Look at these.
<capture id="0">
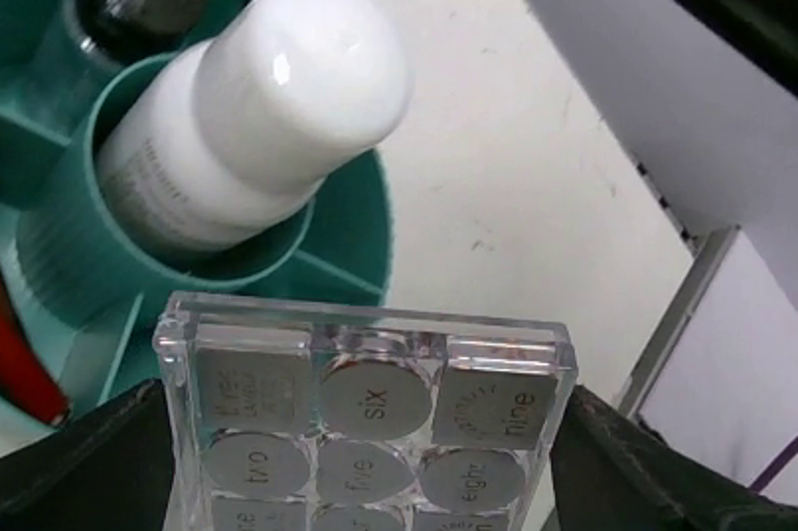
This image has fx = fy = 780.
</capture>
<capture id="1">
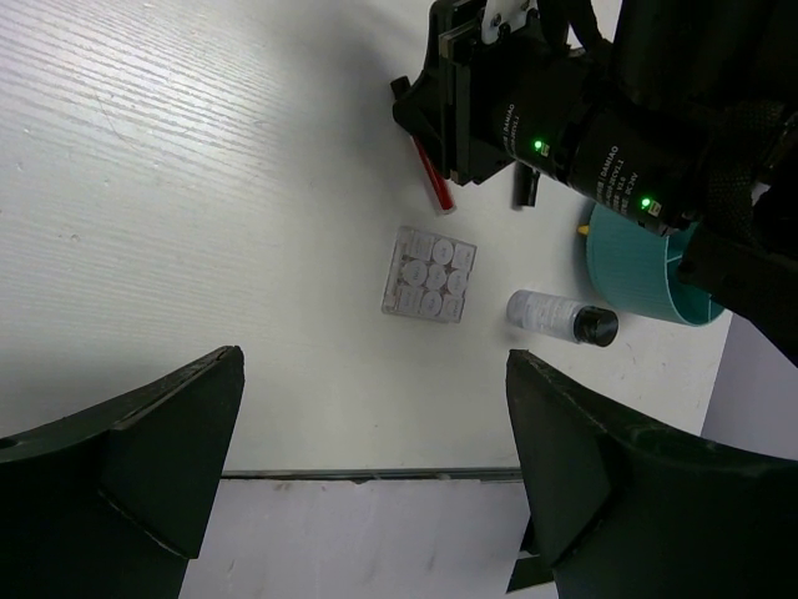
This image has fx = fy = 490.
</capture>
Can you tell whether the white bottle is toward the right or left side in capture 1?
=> right
